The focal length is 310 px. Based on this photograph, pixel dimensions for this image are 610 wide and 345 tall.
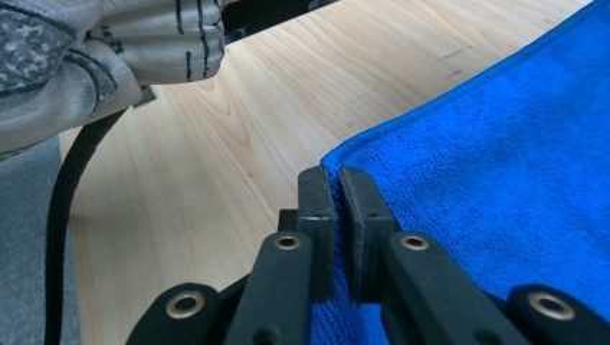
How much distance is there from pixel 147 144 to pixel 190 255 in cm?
10.8

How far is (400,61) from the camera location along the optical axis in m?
0.270

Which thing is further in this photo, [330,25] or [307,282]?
[330,25]

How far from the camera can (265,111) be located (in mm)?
250

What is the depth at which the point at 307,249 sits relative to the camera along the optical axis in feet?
0.223

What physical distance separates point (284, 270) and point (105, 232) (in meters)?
0.185

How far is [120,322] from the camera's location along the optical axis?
16.3 cm

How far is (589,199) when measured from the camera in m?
0.169

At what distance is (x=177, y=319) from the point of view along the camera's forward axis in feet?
0.172

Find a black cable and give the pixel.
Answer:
(65,216)

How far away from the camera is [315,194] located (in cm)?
9.0

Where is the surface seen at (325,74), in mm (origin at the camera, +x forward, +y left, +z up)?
(270, -19, 85)

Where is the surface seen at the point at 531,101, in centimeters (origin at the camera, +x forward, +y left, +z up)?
(18.5, -13.6, 4.2)

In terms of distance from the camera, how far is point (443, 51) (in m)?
0.273

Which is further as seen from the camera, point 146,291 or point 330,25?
point 330,25

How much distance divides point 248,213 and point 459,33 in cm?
25.2

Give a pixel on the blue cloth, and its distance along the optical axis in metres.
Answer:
(504, 144), 0.177 metres

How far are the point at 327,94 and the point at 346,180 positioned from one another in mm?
169

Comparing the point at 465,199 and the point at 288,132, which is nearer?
the point at 465,199
